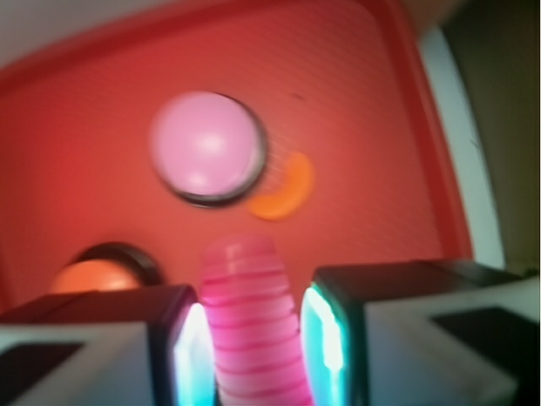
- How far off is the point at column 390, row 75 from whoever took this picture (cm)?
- Approx. 21.5 cm.
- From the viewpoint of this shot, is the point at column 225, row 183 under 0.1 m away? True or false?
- False.
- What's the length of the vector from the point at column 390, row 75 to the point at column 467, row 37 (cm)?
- Approx. 6.6 cm.
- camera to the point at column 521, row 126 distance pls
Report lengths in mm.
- Approx. 178 mm.
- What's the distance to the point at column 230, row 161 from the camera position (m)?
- Approx. 0.183 m.
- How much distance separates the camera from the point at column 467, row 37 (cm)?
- Approx. 19.6 cm.
